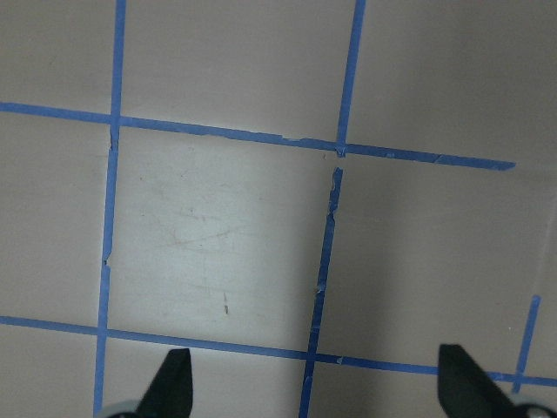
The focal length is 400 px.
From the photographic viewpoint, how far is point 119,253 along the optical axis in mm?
449

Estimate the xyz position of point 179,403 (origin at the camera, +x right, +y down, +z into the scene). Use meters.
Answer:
(-0.032, 0.062, 0.129)

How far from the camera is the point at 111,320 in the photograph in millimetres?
462

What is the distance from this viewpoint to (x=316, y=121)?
0.42m

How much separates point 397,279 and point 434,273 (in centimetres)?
4.2

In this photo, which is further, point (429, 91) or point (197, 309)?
point (197, 309)

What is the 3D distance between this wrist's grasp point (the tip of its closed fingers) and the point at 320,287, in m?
0.30

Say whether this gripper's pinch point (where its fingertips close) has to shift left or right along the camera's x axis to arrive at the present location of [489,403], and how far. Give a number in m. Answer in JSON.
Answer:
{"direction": "right", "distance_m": 0.045}

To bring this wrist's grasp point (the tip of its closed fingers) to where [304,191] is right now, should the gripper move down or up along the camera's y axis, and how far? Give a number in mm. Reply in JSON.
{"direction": "up", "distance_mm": 79}

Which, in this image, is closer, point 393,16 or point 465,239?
point 393,16

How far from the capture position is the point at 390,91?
419 mm

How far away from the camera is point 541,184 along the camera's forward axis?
1.416 feet

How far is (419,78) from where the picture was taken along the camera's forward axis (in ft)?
1.37

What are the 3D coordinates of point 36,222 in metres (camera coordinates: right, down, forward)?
(-0.269, 0.013, 0.445)

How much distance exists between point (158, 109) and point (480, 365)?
0.46 m

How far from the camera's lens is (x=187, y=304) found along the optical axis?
458 millimetres

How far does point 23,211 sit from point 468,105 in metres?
0.49

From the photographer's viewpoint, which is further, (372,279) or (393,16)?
(372,279)

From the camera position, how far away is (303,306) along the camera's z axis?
45.6 centimetres

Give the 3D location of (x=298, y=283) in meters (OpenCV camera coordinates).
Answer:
(0.019, 0.082, 0.452)

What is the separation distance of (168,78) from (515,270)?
42.9cm

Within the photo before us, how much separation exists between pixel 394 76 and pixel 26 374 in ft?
1.76

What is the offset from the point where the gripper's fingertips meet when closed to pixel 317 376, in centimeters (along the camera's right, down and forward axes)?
(3.0, 13.6, 30.9)

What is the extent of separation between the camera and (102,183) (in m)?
0.44

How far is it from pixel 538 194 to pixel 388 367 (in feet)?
0.83
